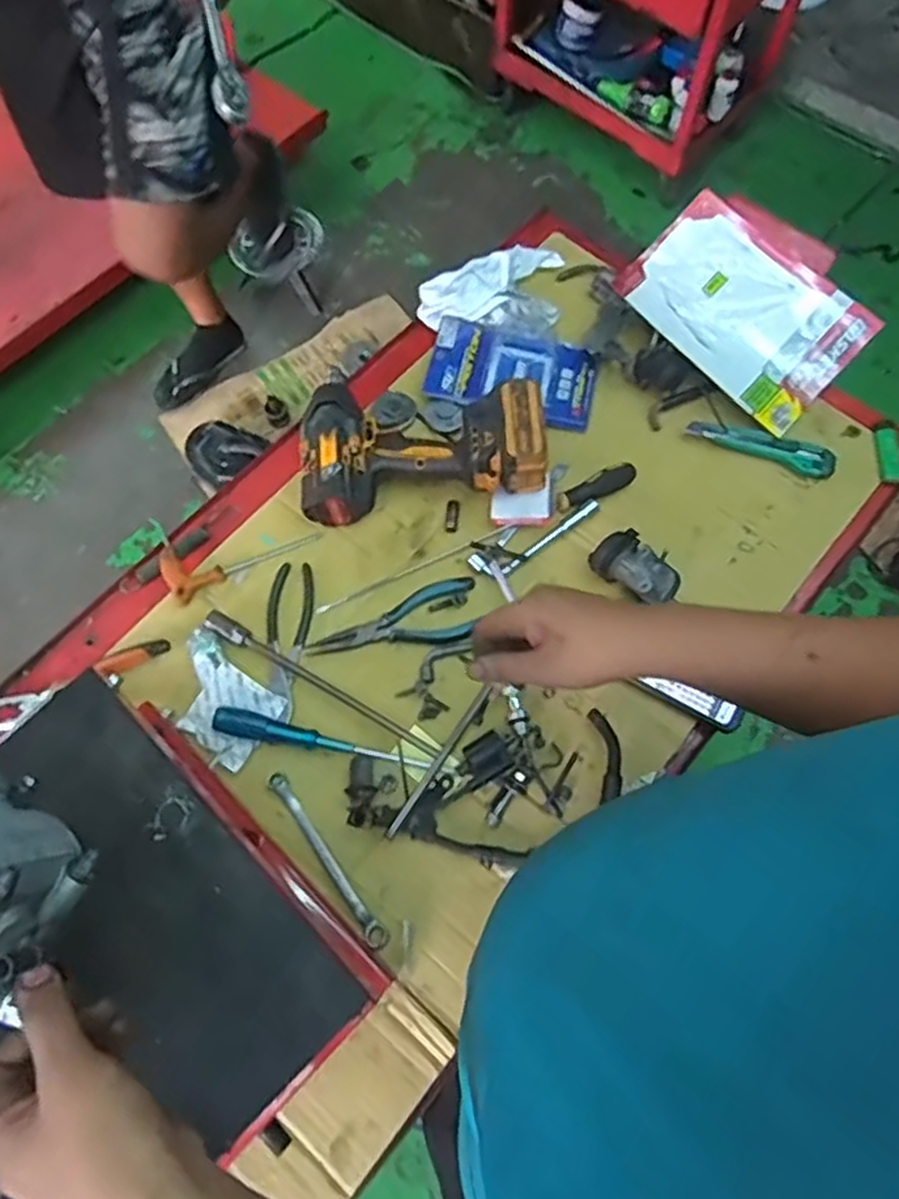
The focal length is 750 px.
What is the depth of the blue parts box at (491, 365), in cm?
91.8
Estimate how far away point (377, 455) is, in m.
0.797
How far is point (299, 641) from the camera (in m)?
0.795
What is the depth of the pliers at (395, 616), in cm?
80.2
